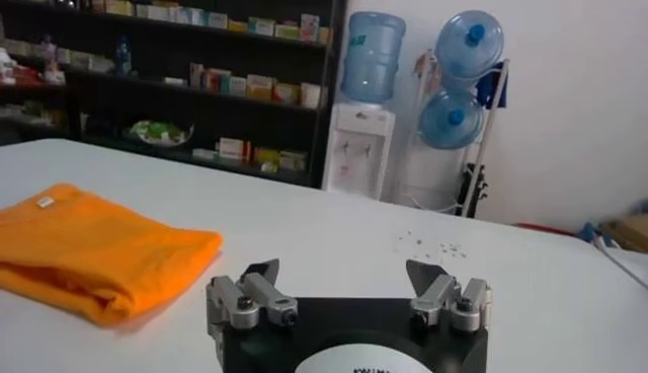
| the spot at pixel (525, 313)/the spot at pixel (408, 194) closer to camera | The spot at pixel (525, 313) |
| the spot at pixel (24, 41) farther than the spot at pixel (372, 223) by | 1.53 metres |
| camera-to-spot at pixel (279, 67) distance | 1.89 metres |
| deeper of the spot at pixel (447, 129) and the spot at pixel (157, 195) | The spot at pixel (447, 129) |
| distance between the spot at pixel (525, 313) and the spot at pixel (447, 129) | 1.16 metres |
